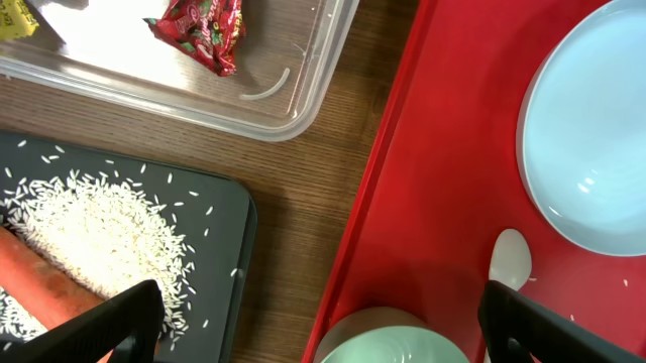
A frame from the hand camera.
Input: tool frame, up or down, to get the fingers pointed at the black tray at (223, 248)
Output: down
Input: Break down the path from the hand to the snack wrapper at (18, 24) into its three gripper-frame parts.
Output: 17.9 centimeters to the left, 7.1 centimeters up and 14.2 centimeters forward
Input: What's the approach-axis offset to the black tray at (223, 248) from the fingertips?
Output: about 11.9 centimeters
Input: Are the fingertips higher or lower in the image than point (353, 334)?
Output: higher
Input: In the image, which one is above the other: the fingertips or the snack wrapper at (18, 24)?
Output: the snack wrapper at (18, 24)
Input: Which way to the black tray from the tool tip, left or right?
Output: left
